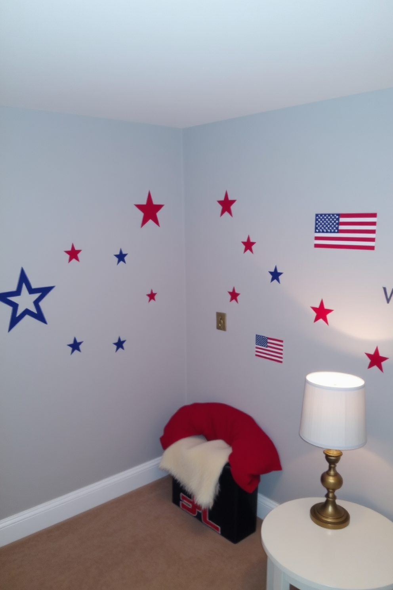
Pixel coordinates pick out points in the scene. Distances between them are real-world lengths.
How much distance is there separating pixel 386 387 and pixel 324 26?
1520 mm

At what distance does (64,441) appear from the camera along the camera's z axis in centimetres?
272

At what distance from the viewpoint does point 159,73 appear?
5.68 feet

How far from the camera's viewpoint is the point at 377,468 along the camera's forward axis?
7.11 feet

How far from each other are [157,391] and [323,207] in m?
1.66

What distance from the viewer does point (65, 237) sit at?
2555 millimetres

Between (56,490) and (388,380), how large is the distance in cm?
200

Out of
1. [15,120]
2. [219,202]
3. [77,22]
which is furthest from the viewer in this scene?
[219,202]

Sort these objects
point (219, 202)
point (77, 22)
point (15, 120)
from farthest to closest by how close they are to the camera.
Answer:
1. point (219, 202)
2. point (15, 120)
3. point (77, 22)

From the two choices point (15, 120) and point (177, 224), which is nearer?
point (15, 120)

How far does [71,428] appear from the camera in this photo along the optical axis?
8.97ft

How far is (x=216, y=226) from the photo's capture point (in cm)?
282

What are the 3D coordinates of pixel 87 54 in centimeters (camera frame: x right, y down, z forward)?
(-37, -81, 152)

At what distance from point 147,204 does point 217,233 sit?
482mm

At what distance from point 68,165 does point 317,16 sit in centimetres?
164

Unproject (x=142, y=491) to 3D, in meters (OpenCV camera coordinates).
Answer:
(-0.36, 1.32, 3.05)

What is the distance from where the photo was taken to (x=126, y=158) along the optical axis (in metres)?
2.73

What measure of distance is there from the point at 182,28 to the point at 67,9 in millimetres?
323

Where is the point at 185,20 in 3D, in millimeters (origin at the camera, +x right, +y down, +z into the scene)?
(-32, -766, 1267)

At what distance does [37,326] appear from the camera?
251cm

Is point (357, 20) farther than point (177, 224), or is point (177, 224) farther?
point (177, 224)

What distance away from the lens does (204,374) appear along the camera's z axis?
308 centimetres

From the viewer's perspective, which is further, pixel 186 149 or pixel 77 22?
pixel 186 149
